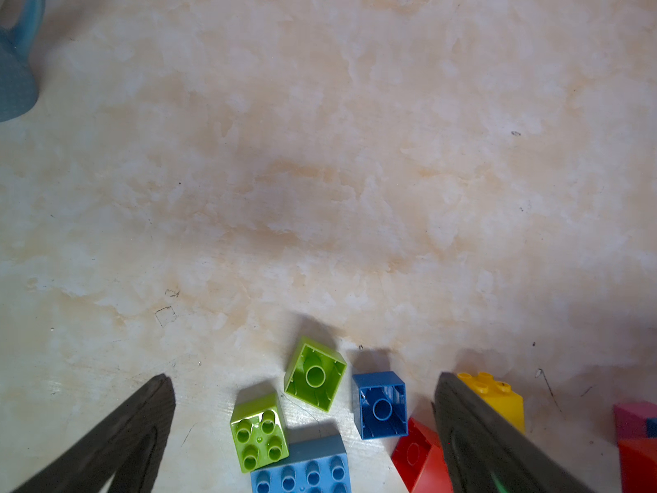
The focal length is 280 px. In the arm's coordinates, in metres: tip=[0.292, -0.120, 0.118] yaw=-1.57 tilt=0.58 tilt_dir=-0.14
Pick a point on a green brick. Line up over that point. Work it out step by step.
Green brick: pixel (256, 420)
Going straight down, the gripper lands at: (286, 326)
Offset right in the image ≈ -0.021 m
Offset up in the image ≈ -0.051 m
Image right, in the arm's axes = (cos(yaw), sin(yaw)) = (cos(-1.57), sin(-1.57)) = (0.001, -1.000)
Image up, in the arm's axes = (-sin(yaw), cos(yaw)) = (1.000, 0.001)
Move = offset right * image right + offset up * image up = -0.021 * (0.001, -1.000) + (-0.051) * (1.000, 0.001) = (-0.051, 0.021) m
New position = tip + move = (0.292, -0.120) + (-0.051, 0.021) = (0.241, -0.099) m
Distance to move = sqrt((-0.051)^2 + 0.021^2) = 0.055 m
Lined up to begin with (within 0.02 m)? 0.055 >= 0.02, so no
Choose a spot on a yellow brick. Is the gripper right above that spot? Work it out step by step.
Yellow brick: pixel (495, 392)
Going straight down, the gripper lands at: (286, 326)
Offset right in the image ≈ 0.137 m
Offset up in the image ≈ -0.039 m
Image right, in the arm's axes = (cos(yaw), sin(yaw)) = (cos(-1.57), sin(-1.57)) = (0.001, -1.000)
Image up, in the arm's axes = (-sin(yaw), cos(yaw)) = (1.000, 0.001)
Move = offset right * image right + offset up * image up = 0.137 * (0.001, -1.000) + (-0.039) * (1.000, 0.001) = (-0.039, -0.137) m
New position = tip + move = (0.292, -0.120) + (-0.039, -0.137) = (0.253, -0.257) m
Distance to move = sqrt((-0.039)^2 + (-0.137)^2) = 0.142 m
Lined up (within 0.02 m)? 0.142 >= 0.02, so no
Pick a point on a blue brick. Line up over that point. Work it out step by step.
Blue brick: pixel (314, 471)
Going straight down, the gripper lands at: (286, 326)
Offset right in the image ≈ 0.016 m
Offset up in the image ≈ -0.080 m
Image right, in the arm's axes = (cos(yaw), sin(yaw)) = (cos(-1.57), sin(-1.57)) = (0.001, -1.000)
Image up, in the arm's axes = (-sin(yaw), cos(yaw)) = (1.000, 0.001)
Move = offset right * image right + offset up * image up = 0.016 * (0.001, -1.000) + (-0.080) * (1.000, 0.001) = (-0.080, -0.016) m
New position = tip + move = (0.292, -0.120) + (-0.080, -0.016) = (0.212, -0.136) m
Distance to move = sqrt((-0.080)^2 + (-0.016)^2) = 0.082 m
Lined up to begin with (within 0.02 m)? 0.082 >= 0.02, so no
